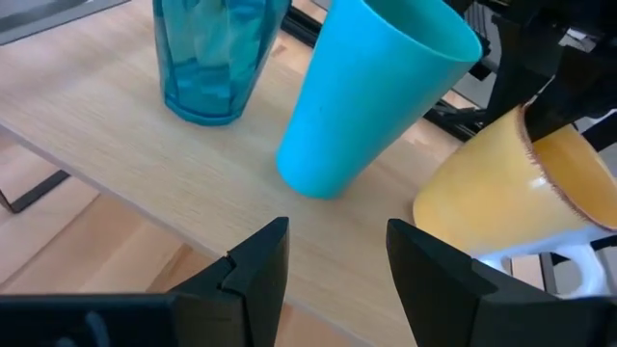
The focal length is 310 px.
quick one: does the green cup move right or left to get to the translucent teal tumbler?
1) right
2) left
2) left
Picture the gripper moving 0.039 metres forward the way it points: would its fingertips end up past the green cup?
1) Yes
2) No
2) No
If the gripper were moved 0.04 metres forward, would its fingertips pass beyond the translucent teal tumbler?
1) Yes
2) No
2) No
